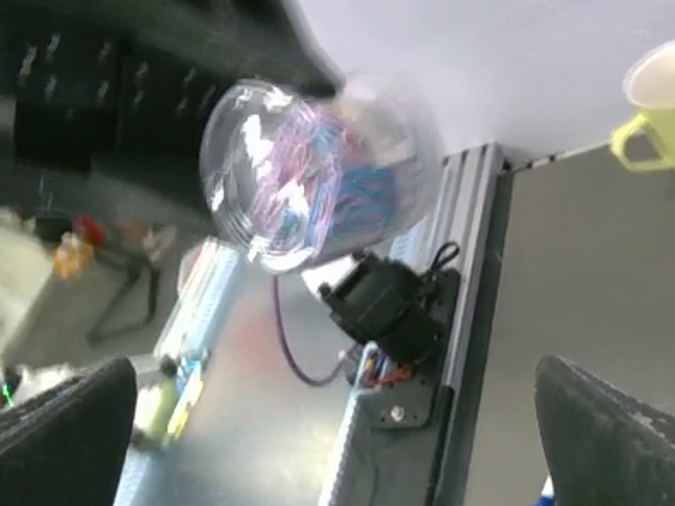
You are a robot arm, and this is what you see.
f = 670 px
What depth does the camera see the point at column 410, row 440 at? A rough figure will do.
About 0.66 m
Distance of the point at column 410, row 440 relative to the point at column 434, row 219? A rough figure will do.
About 0.31 m
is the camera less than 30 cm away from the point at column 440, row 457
No
